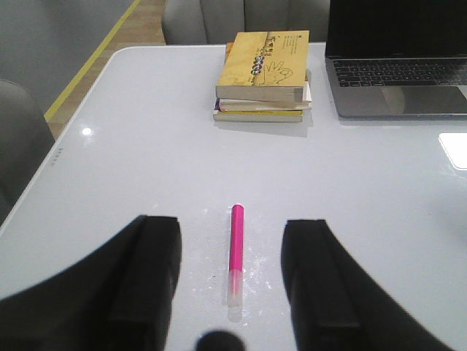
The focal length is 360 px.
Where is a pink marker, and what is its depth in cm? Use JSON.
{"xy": [236, 263], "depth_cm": 40.1}
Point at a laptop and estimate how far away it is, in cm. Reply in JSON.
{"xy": [396, 53], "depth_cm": 74.4}
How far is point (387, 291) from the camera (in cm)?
39.0
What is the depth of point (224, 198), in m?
0.49
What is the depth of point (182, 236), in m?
0.45
